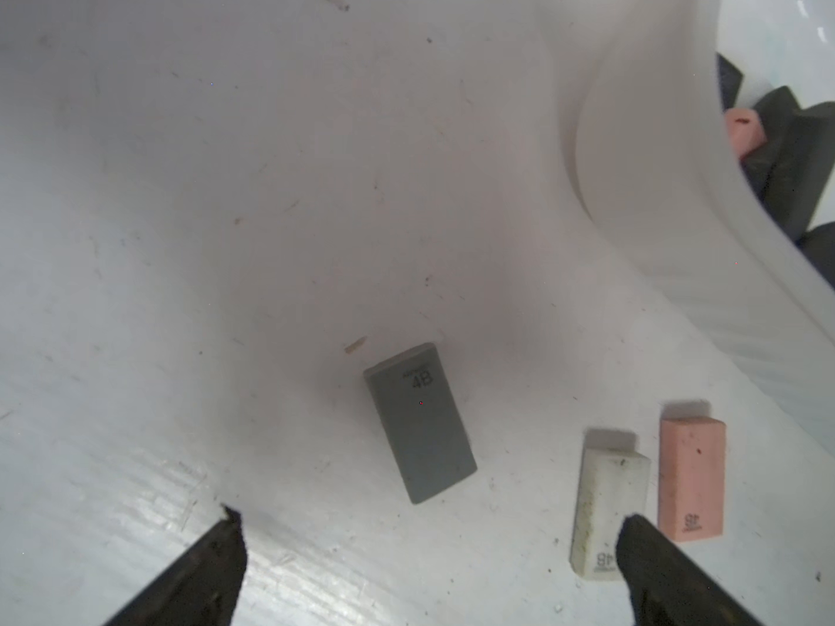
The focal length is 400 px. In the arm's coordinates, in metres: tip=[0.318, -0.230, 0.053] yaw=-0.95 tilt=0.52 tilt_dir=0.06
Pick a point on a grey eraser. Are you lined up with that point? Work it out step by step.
Grey eraser: at (420, 421)
Going straight down, the gripper lands at: (394, 472)
Offset right in the image ≈ 0.008 m
Offset up in the image ≈ 0.015 m
Image right, in the arm's axes = (cos(yaw), sin(yaw)) = (cos(-0.95), sin(-0.95)) = (0.582, -0.813)
Image up, in the arm's axes = (-sin(yaw), cos(yaw)) = (0.813, 0.582)
Move = offset right × image right + offset up × image up = 0.008 × (0.582, -0.813) + 0.015 × (0.813, 0.582) = (0.017, 0.002) m
Target = tip + move = (0.318, -0.230) + (0.017, 0.002) = (0.335, -0.228) m
Length of the move = √(0.017² + 0.002²) = 0.017 m
Lined up (within 0.02 m)? 0.017 < 0.02, so yes
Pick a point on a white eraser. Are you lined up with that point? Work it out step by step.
White eraser: at (604, 502)
Going straight down, the gripper lands at: (394, 472)
Offset right in the image ≈ 0.079 m
Offset up in the image ≈ -0.020 m
Image right, in the arm's axes = (cos(yaw), sin(yaw)) = (cos(-0.95), sin(-0.95)) = (0.582, -0.813)
Image up, in the arm's axes = (-sin(yaw), cos(yaw)) = (0.813, 0.582)
Move = offset right × image right + offset up × image up = 0.079 × (0.582, -0.813) + (-0.020) × (0.813, 0.582) = (0.030, -0.076) m
Target = tip + move = (0.318, -0.230) + (0.030, -0.076) = (0.348, -0.306) m
Length of the move = √(0.030² + (-0.076)²) = 0.082 m
Lined up (within 0.02 m)? 0.082 ≥ 0.02, so no
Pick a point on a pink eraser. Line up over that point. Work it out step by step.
Pink eraser: at (691, 469)
Going straight down, the gripper lands at: (394, 472)
Offset right in the image ≈ 0.120 m
Offset up in the image ≈ -0.012 m
Image right, in the arm's axes = (cos(yaw), sin(yaw)) = (cos(-0.95), sin(-0.95)) = (0.582, -0.813)
Image up, in the arm's axes = (-sin(yaw), cos(yaw)) = (0.813, 0.582)
Move = offset right × image right + offset up × image up = 0.120 × (0.582, -0.813) + (-0.012) × (0.813, 0.582) = (0.060, -0.105) m
Target = tip + move = (0.318, -0.230) + (0.060, -0.105) = (0.378, -0.335) m
Length of the move = √(0.060² + (-0.105)²) = 0.121 m
Lined up before moving (within 0.02 m)? 0.121 ≥ 0.02, so no
